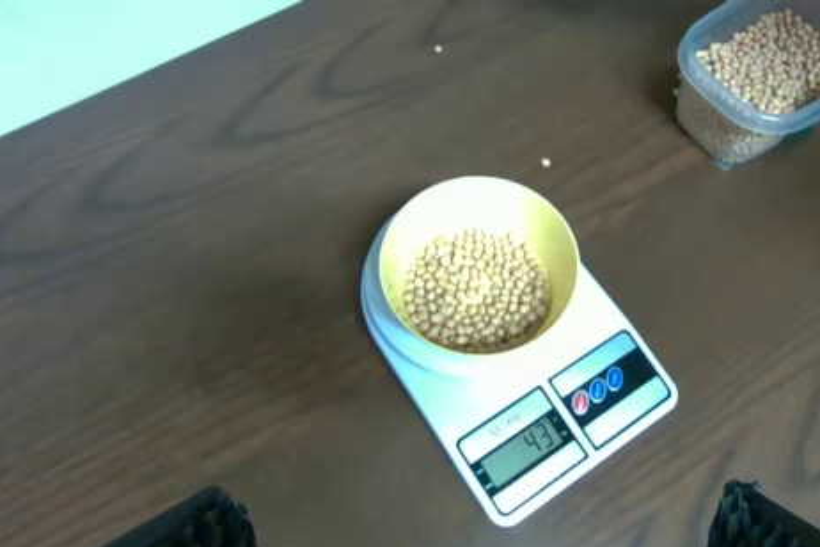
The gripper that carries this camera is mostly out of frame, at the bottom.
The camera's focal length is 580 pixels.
> How far is the white scale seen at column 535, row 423 from the end of the gripper fingers? A rough figure will do.
28 cm
> How far is the pale yellow bowl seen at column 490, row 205 from the end of the gripper fingers? A rough figure will do.
31 cm
